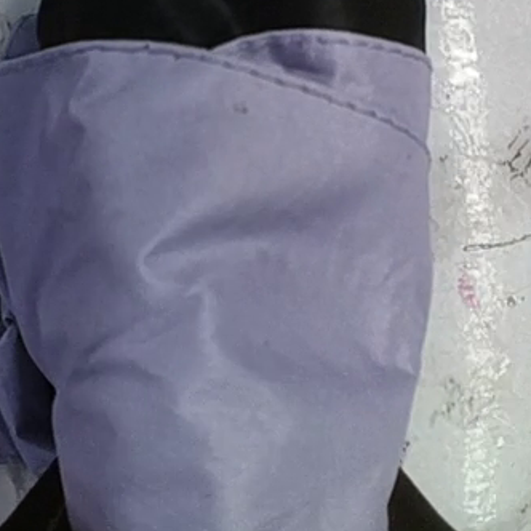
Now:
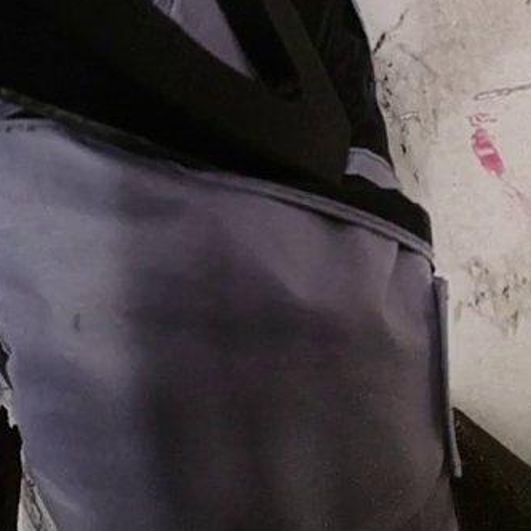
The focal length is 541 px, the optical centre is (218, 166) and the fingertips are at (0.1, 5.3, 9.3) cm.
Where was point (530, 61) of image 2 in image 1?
[506, 225]
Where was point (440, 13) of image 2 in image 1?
[446, 174]
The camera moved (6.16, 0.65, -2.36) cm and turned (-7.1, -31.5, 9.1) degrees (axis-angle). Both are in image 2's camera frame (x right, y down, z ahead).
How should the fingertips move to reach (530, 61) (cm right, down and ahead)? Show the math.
Same point in image 1: (506, 225)
Lens distortion: significant, but it mostly cancels in the depth
Without the rotation = (506, 225) rotated by (7.1, 31.5, -9.1) degrees = (1141, 58)
Shift in x = 1141 - 530 = 611 px
Pixels from centre = 1141 - 218 = 923 px
Depth = (focal length * move right - pixels from centre * move ahead) / shift = (541 * 6.16 - 923 * (-2.36)) / 611 = (3332.56 - (-2178.28)) / 611 = 5510.84 / 611 = 9.0 cm
Right of the camera: about 6.0 cm
Down from the camera: about -2.0 cm
From the fingertips = (right, down, depth) - fingertips = (6.0, -2.0, 9.0) - (0.1, 5.3, 9.3) = (5.9, -7.3, -0.3) cm
Would the fingertips close on that exact spot? no
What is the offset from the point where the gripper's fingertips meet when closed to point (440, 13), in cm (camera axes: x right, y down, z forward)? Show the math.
Same point in image 1: (446, 174)
Lens distortion: significant, but it mostly cancels in the depth
Without the rotation = (446, 174) rotated by (7.1, 31.5, -9.1) degrees = (969, -2)
Shift in x = 969 - 440 = 529 px
Pixels from centre = 969 - 218 = 751 px
Depth = (focal length * move right - pixels from centre * move ahead) / shift = (541 * 6.16 - 751 * (-2.36)) / 529 = (3332.56 - (-1772.36)) / 529 = 5104.92 / 529 = 9.7 cm
Right of the camera: about 4.3 cm
Down from the camera: about -3.0 cm
From the fingertips = (right, down, depth) - fingertips = (4.3, -3.0, 9.7) - (0.1, 5.3, 9.3) = (4.2, -8.3, 0.4) cm
Would the fingertips close on that exact spot? no
